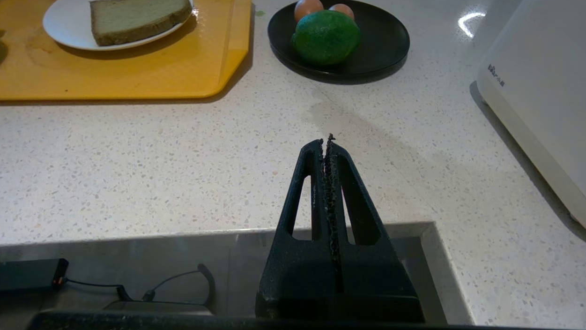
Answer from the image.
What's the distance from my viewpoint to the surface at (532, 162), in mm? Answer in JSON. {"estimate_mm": 307}
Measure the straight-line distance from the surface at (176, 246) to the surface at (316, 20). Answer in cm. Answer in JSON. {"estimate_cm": 29.1}
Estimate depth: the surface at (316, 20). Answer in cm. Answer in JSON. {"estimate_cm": 35.8}
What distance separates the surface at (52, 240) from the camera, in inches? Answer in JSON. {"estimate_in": 10.0}
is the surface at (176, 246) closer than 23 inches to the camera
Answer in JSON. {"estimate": true}
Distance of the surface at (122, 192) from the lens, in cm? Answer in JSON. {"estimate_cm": 28.4}
